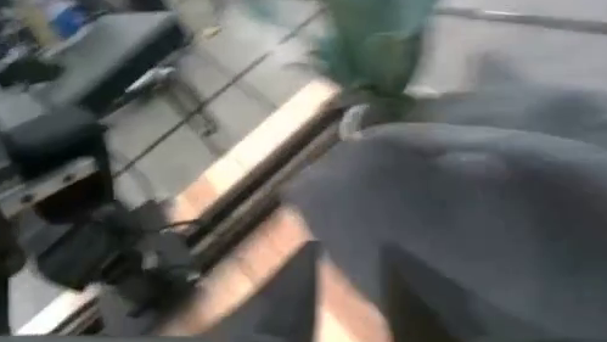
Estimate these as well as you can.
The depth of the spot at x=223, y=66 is 128.2 in.
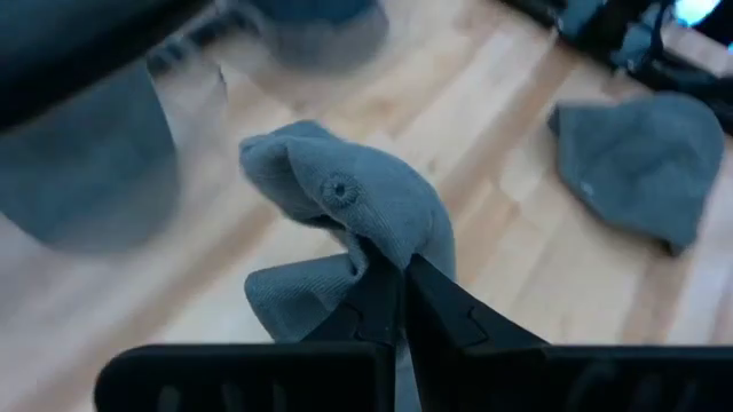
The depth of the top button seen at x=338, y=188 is 4.3 in.
